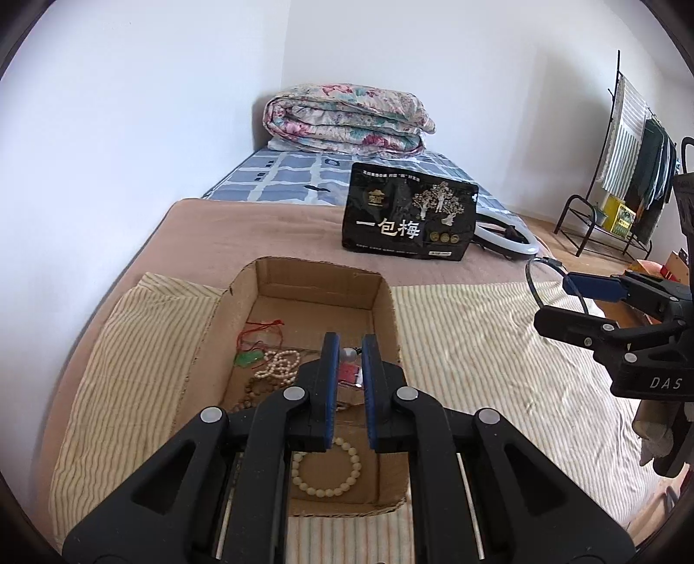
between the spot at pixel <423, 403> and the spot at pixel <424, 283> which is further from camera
The spot at pixel <424, 283> lies farther out.
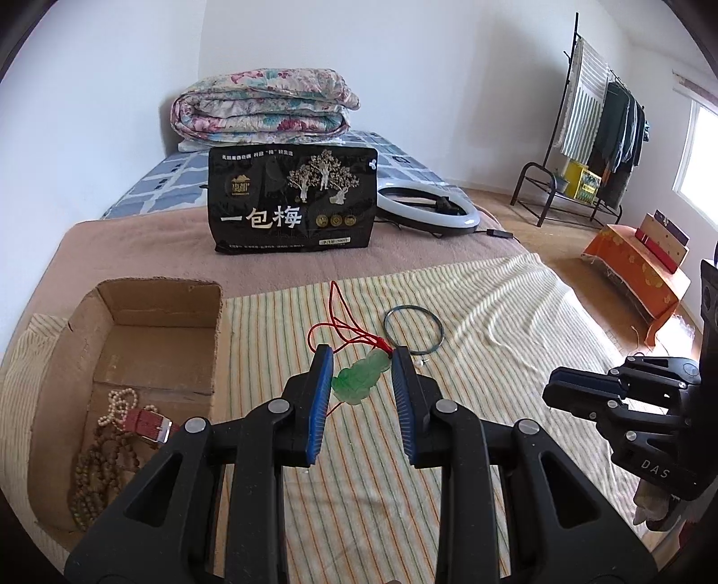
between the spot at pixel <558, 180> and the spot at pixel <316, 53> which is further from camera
The spot at pixel <558, 180> lies farther out.
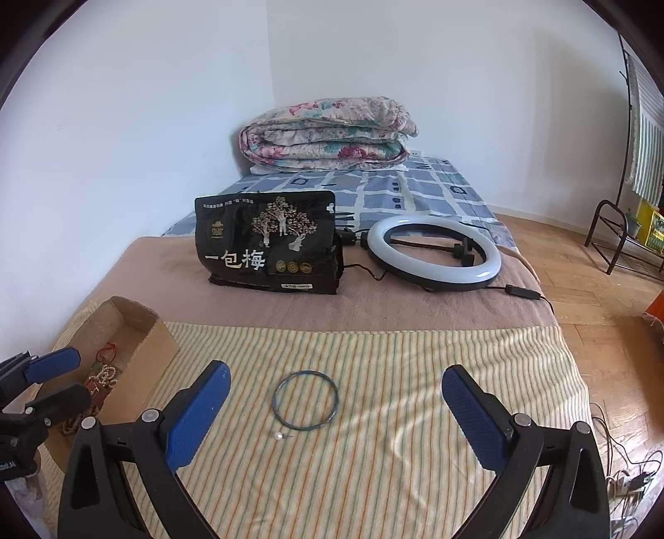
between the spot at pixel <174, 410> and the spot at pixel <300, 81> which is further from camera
The spot at pixel <300, 81> lies farther out.
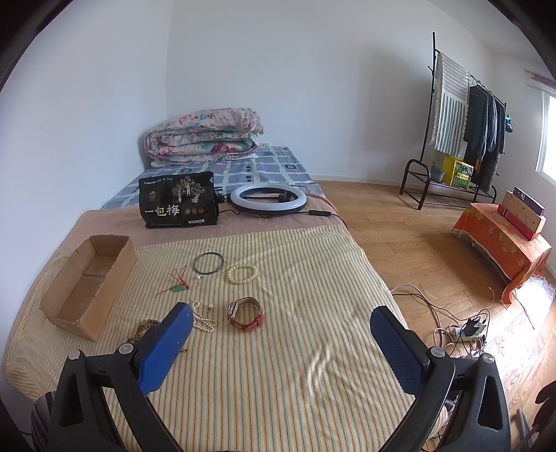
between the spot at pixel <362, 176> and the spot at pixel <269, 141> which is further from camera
The spot at pixel <362, 176> lies farther out.
